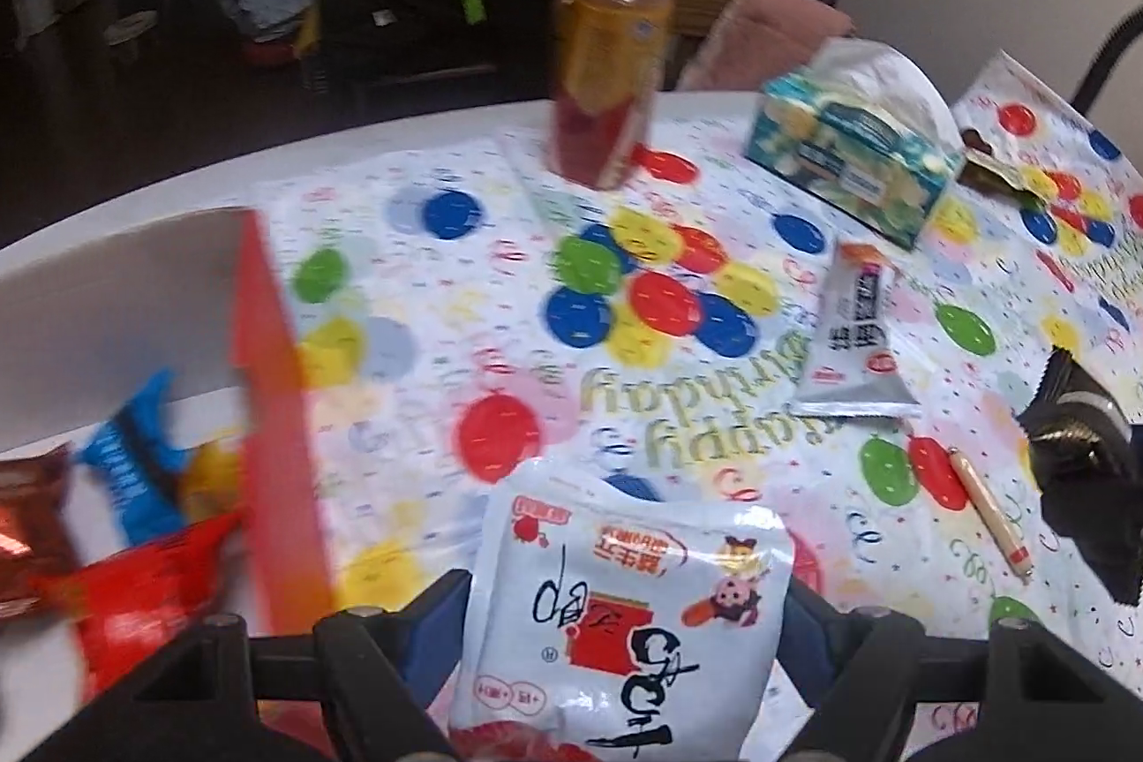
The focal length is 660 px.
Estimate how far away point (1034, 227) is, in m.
0.542
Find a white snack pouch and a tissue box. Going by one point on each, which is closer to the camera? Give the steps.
White snack pouch: pixel (620, 621), depth ≈ 13.0 cm
Tissue box: pixel (845, 150), depth ≈ 44.8 cm
Depths: 13.0 < 44.8
Closer to the camera: white snack pouch
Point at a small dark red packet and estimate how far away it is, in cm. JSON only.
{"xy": [139, 597], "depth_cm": 18.2}
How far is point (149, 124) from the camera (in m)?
1.663
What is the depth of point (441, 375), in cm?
33.6
